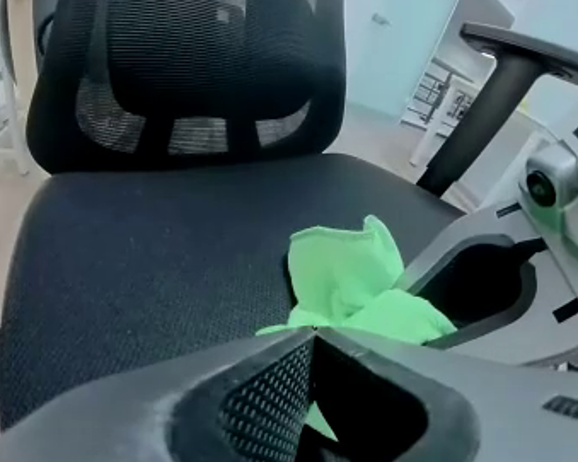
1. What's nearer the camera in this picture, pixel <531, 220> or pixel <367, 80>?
Pixel <531, 220>.
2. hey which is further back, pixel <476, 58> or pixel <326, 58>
Pixel <476, 58>.
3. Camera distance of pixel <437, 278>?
135 millimetres.
